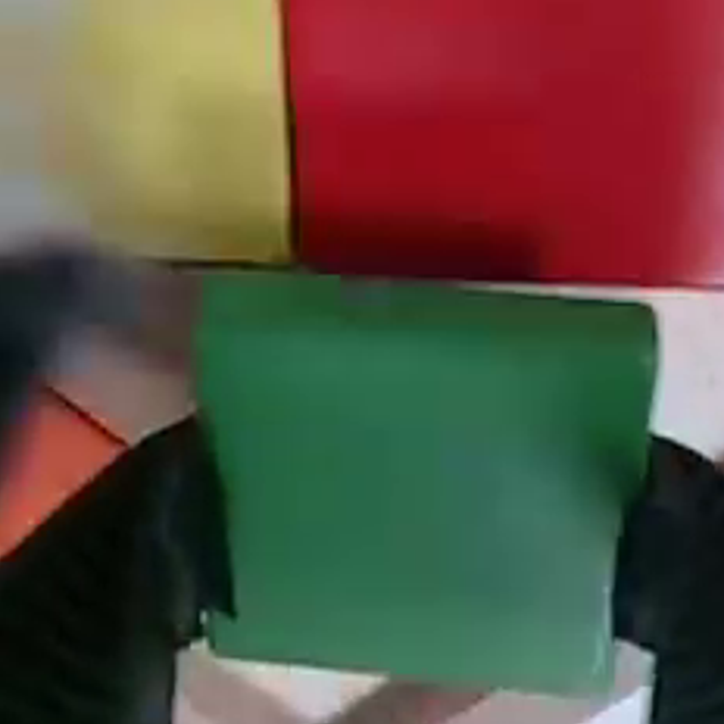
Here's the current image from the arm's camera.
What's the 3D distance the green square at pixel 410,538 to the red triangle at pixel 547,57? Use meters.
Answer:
approximately 0.040 meters
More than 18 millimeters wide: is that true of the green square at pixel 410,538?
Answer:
yes
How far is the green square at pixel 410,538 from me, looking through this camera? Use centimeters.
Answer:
approximately 11.4 centimeters
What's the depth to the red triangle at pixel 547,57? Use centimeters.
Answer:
approximately 10.6 centimeters
